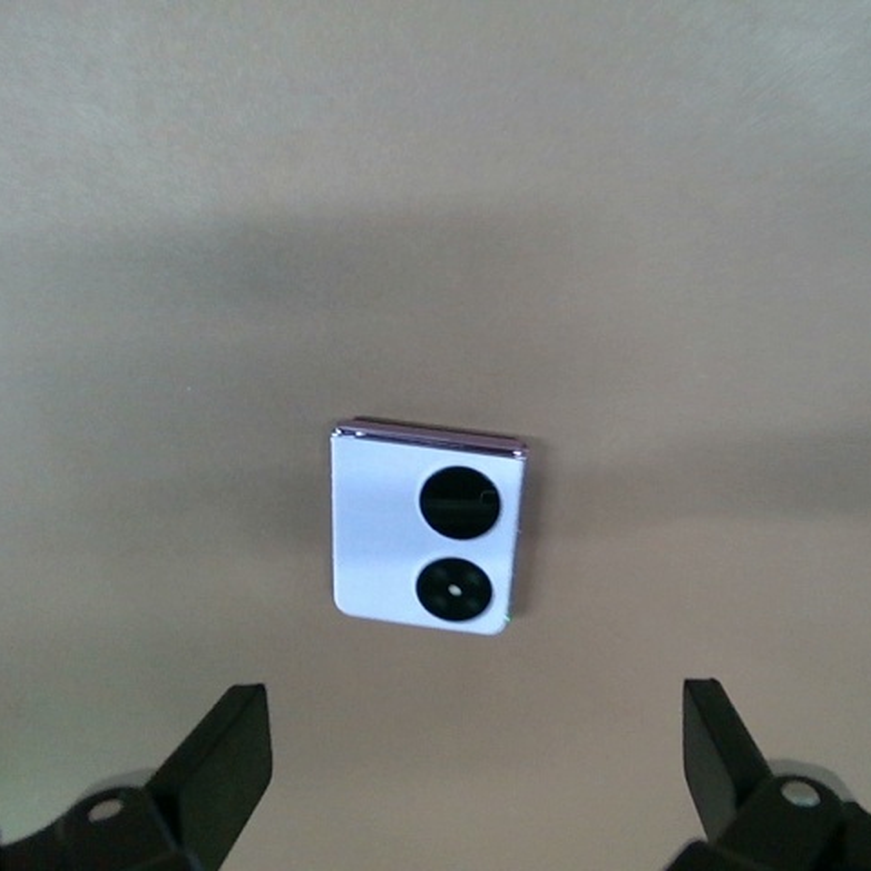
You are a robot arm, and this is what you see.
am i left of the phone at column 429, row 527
nope
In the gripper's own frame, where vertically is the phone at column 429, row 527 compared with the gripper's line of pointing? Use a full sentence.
In the tool frame, the up-or-down offset from the tool line to the phone at column 429, row 527 is 1.4 cm up.
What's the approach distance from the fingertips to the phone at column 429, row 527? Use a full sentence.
Depth-wise, along the approach, the phone at column 429, row 527 lies in front of the fingers by 10.6 cm.
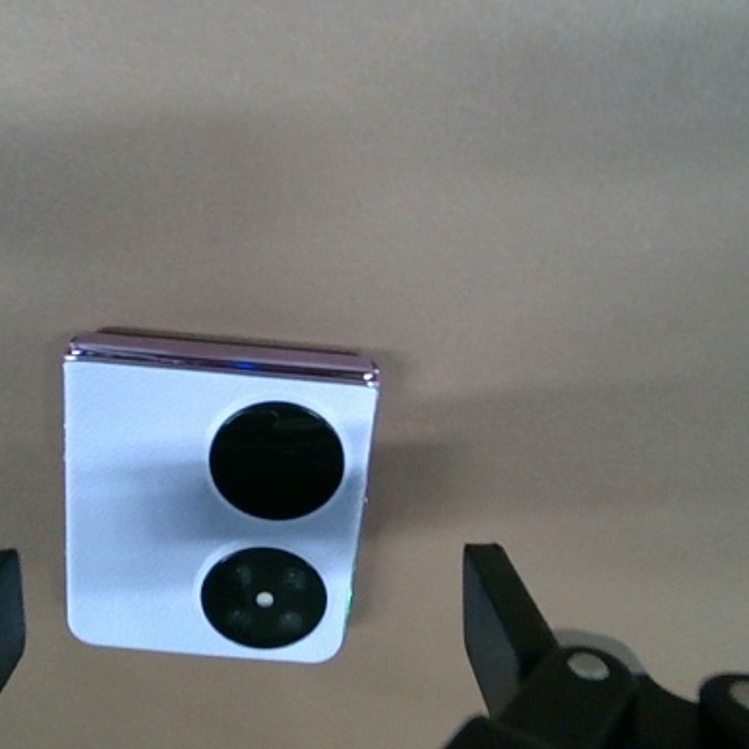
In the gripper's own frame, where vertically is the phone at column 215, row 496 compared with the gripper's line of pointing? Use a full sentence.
In the tool frame, the up-or-down offset from the tool line to the phone at column 215, row 496 is 1.0 cm up.
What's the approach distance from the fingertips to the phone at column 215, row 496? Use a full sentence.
Depth-wise, along the approach, the phone at column 215, row 496 lies in front of the fingers by 1.2 cm.
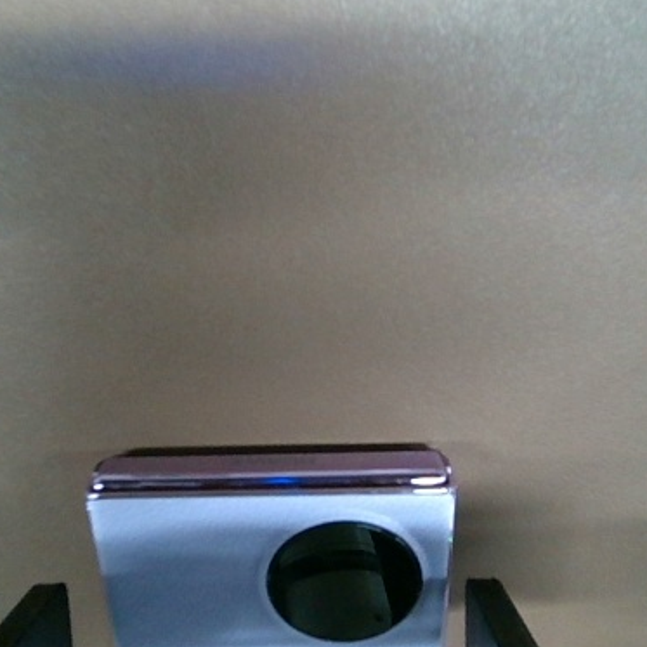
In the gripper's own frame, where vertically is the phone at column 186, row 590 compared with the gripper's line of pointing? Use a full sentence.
In the tool frame, the up-or-down offset from the tool line to the phone at column 186, row 590 is 1.4 cm up.
